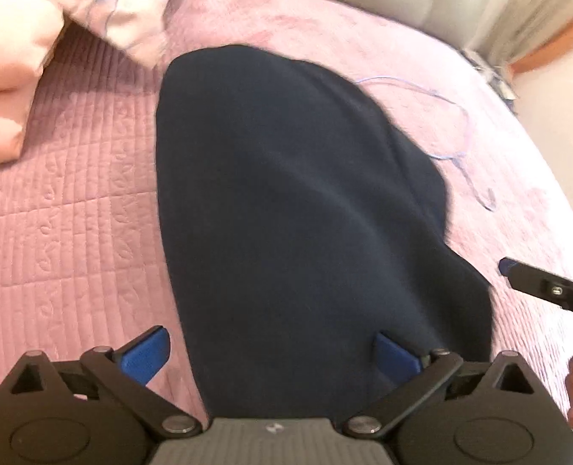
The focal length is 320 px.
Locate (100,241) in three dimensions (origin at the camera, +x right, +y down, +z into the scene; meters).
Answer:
(-0.139, 0.004, 0.210)

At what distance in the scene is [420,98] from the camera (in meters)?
0.512

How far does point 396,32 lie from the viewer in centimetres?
69.6

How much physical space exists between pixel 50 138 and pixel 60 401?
29.5cm

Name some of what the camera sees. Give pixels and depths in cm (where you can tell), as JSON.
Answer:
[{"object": "dark garment", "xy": [292, 209]}, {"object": "pink quilt", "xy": [42, 226], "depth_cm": 20.0}]

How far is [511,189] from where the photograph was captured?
47.6cm

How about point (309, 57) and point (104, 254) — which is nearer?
point (104, 254)

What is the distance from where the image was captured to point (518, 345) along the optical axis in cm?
29.2

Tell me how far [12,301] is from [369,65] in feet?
1.985

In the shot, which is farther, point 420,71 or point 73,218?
point 420,71

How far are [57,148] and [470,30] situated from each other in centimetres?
127.2

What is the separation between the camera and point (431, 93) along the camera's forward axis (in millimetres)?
546

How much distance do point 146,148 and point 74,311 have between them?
0.161 m

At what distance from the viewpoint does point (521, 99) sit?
1.177m

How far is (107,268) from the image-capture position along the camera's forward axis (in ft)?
0.662

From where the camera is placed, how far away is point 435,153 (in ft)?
1.399

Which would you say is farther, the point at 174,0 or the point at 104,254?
the point at 174,0

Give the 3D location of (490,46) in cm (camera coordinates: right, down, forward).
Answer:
(102.9, -97.5, 116.0)
